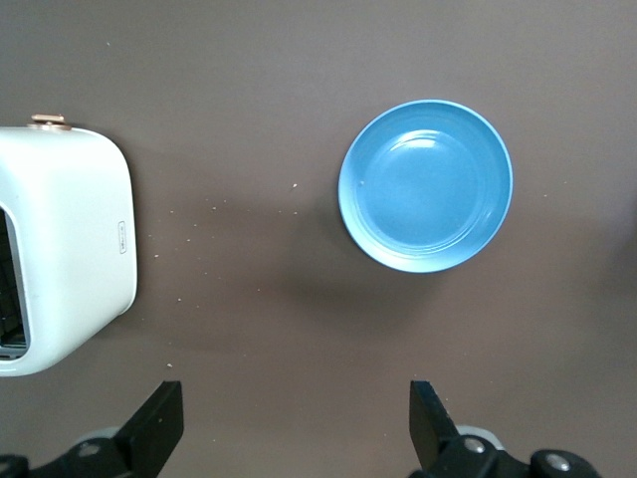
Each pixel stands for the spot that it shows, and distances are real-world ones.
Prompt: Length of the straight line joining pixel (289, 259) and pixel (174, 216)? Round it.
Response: approx. 15 centimeters

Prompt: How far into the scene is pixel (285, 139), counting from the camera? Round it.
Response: approx. 45 centimeters

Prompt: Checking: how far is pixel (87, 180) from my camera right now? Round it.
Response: approx. 37 centimeters

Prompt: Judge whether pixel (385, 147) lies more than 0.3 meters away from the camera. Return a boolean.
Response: true

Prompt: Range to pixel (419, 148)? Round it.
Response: approx. 45 centimeters

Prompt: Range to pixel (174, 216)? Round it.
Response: approx. 48 centimeters

